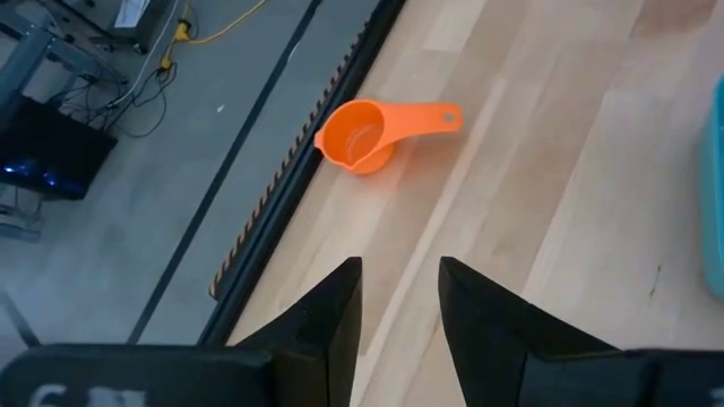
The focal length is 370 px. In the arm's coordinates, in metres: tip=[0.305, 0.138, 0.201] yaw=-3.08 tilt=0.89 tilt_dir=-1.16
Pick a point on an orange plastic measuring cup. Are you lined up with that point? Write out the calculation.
Orange plastic measuring cup: at (368, 124)
Going straight down, the gripper lands at: (486, 343)
Error right in the image ~ -0.086 m
Error up in the image ~ 0.219 m
Image right, in the arm's axes = (cos(yaw), sin(yaw)) = (cos(-3.08), sin(-3.08)) = (-0.998, -0.062)
Image up, in the arm's axes = (-sin(yaw), cos(yaw)) = (0.062, -0.998)
Move = error right * image right + error up * image up = -0.086 * (-0.998, -0.062) + 0.219 * (0.062, -0.998) = (0.099, -0.213) m
Goal = tip + move = (0.305, 0.138) + (0.099, -0.213) = (0.404, -0.075) m
Distance to move = sqrt(0.099**2 + (-0.213)**2) = 0.235 m
Lined up (within 0.02 m)? 0.235 >= 0.02, so no
